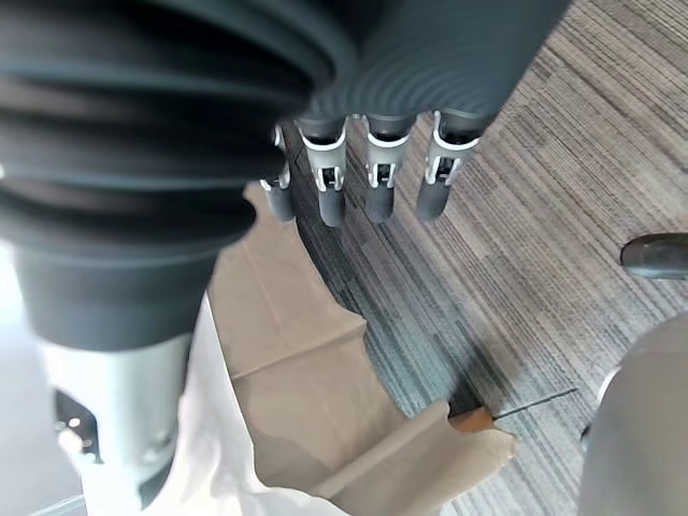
Q1. For this image, determine the depth of the point at column 218, row 479. In inches, please.
A1. 13.9 inches.

Q2. For this image, determine the depth of the point at column 227, row 474. In inches, please.
A2. 14.2 inches.

Q3. For this image, determine the depth of the point at column 466, row 341. In inches, please.
A3. 26.0 inches.

Q4. For this image, determine the depth of the point at column 440, row 188. In inches, please.
A4. 6.3 inches.

Q5. For this image, determine the depth of the point at column 277, row 287. In inches, please.
A5. 20.4 inches.

Q6. For this image, determine the depth of the point at column 558, row 347. In inches, please.
A6. 22.1 inches.

Q7. Estimate depth: the point at column 405, row 362. In inches, please.
A7. 29.6 inches.

